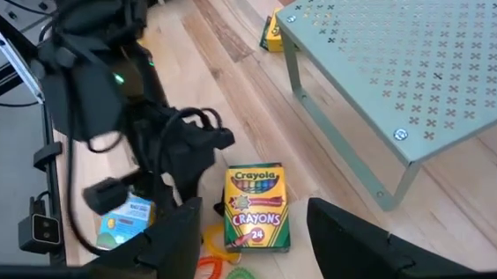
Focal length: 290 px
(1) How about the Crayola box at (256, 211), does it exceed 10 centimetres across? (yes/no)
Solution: no
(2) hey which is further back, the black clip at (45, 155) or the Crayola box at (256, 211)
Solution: black clip
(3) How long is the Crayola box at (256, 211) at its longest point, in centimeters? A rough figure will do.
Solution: 10
